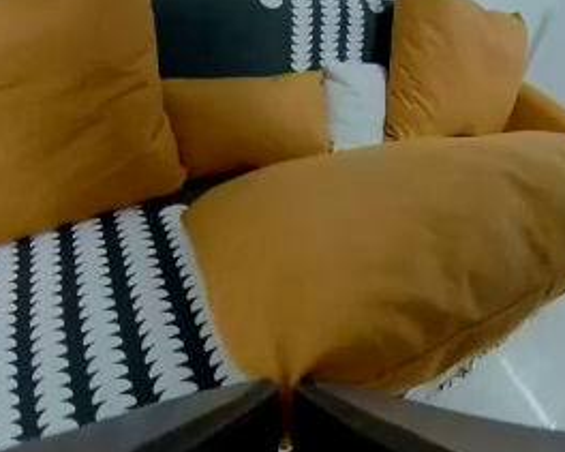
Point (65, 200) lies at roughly 39.8 centimeters from the camera.
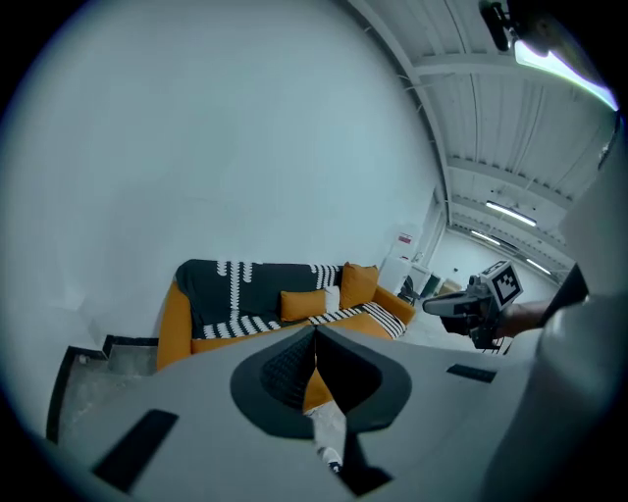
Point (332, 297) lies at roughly 109.2 centimeters from the camera.
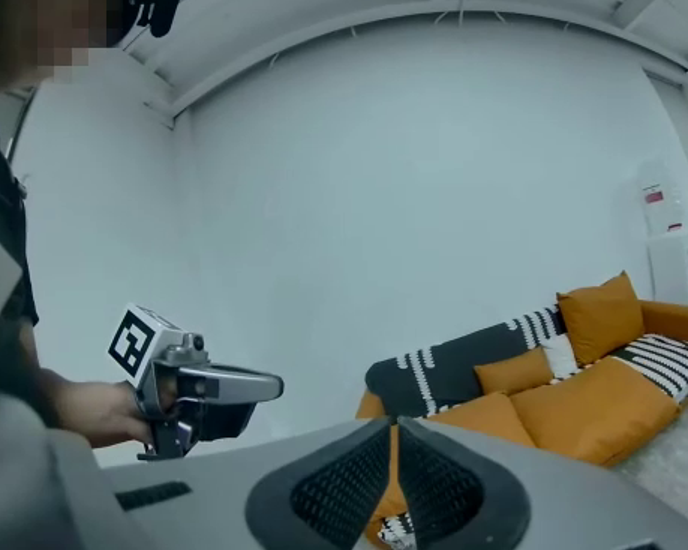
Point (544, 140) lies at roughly 90.9 centimeters from the camera.
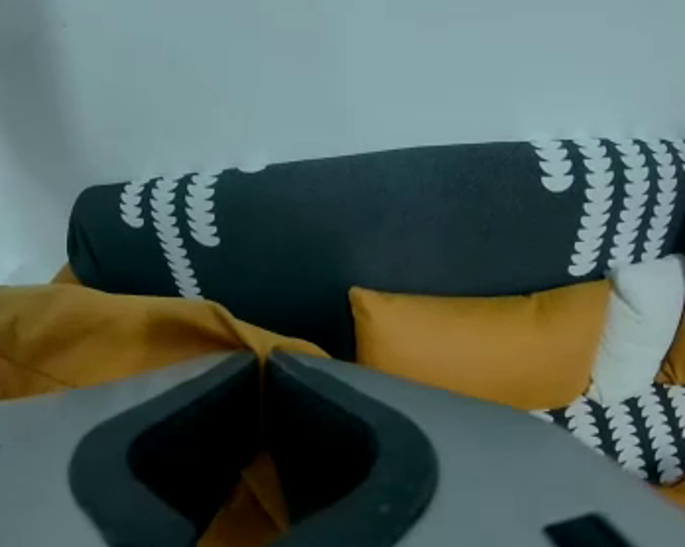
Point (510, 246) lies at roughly 37.4 centimeters from the camera.
